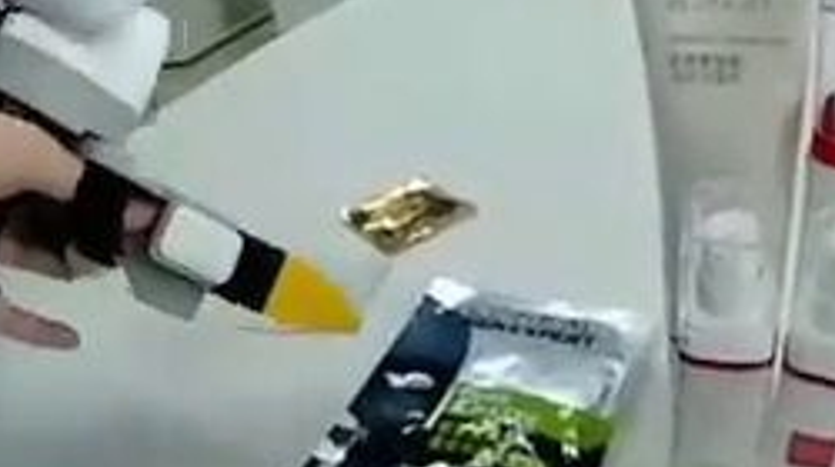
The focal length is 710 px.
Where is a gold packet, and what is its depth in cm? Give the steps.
Location: (409, 215)
Opposite edges: (363, 235), (447, 193)
Size in the image = √((447 - 363)² + (235 - 193)²) = 94 px
True size ≈ 6.0 cm
Depth = focal length × true size / size in the image = 710 × 6.0 / 94 = 45.3 cm
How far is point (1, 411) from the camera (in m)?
0.339
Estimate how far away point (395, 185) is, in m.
0.470
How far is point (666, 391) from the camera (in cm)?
27.2
